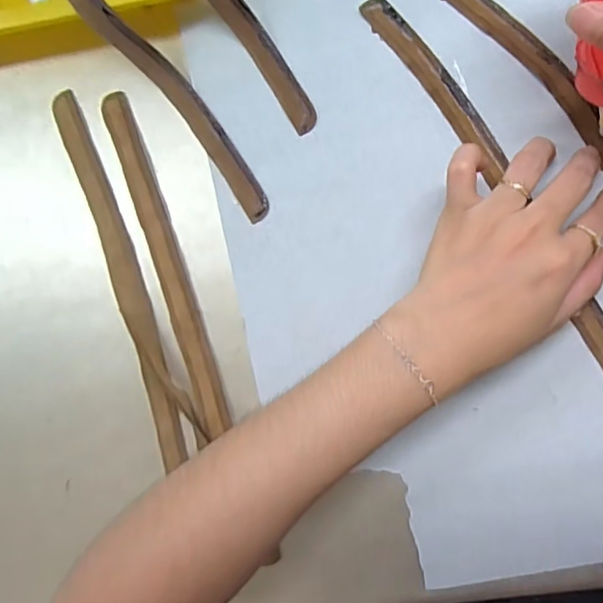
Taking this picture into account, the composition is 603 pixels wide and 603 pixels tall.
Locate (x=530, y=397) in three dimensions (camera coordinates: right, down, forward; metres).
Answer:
(0.139, 0.058, 0.320)

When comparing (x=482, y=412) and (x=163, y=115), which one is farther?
(x=163, y=115)

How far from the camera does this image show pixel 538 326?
0.265 m

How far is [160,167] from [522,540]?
0.333 meters

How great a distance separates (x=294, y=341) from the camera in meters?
0.361

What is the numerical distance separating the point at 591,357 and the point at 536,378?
35 millimetres

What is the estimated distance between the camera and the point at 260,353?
37.1cm

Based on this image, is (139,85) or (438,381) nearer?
(438,381)

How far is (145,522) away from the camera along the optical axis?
11.55 inches

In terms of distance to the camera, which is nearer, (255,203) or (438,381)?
(438,381)

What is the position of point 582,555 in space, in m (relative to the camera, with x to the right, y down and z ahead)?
(0.166, 0.148, 0.315)

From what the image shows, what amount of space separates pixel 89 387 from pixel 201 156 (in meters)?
0.176

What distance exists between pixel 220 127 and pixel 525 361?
249mm

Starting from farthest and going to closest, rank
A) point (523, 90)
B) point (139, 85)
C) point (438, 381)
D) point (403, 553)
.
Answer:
point (139, 85) > point (403, 553) > point (523, 90) > point (438, 381)

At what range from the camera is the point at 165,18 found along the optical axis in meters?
0.383

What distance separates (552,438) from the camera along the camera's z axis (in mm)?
318

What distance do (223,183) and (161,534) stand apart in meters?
0.209

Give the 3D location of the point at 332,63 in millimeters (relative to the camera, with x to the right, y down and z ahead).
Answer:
(20, -155, 344)

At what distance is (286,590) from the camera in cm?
38.2

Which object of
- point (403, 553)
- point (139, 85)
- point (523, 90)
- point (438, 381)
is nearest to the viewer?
point (438, 381)

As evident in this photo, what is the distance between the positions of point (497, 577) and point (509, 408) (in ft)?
0.327

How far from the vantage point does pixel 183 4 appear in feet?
1.225

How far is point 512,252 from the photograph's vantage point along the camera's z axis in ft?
0.849
